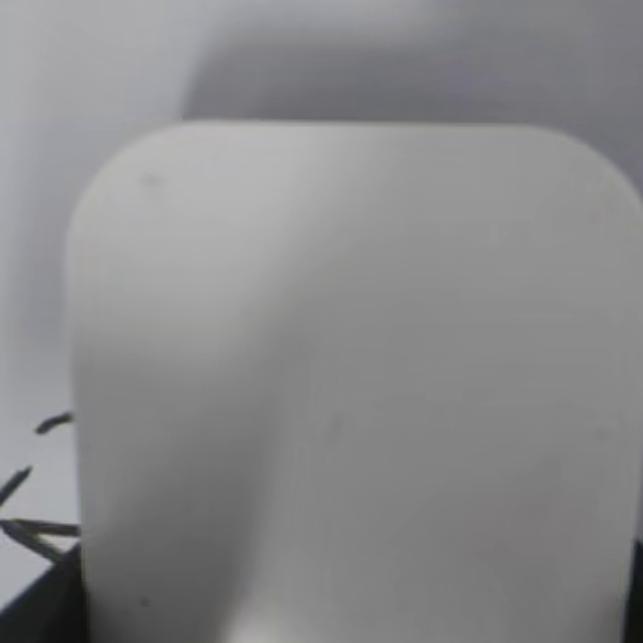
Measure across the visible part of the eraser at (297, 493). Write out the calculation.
Real size ≈ 6.1 cm
Edge pixels: (80, 493), (638, 493)
Apparent size = 638 − 80 = 558 px
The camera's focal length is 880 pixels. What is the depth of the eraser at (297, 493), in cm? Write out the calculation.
Depth = focal length × real size ÷ apparent size = 880 × 6.1 ÷ 558 = 9.6 cm
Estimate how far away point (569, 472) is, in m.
0.097
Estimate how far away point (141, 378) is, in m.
0.095
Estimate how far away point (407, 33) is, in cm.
11.0
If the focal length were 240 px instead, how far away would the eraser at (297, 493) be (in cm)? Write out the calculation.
Depth = focal length × real size ÷ apparent size = 240 × 6.1 ÷ 558 = 2.6 cm
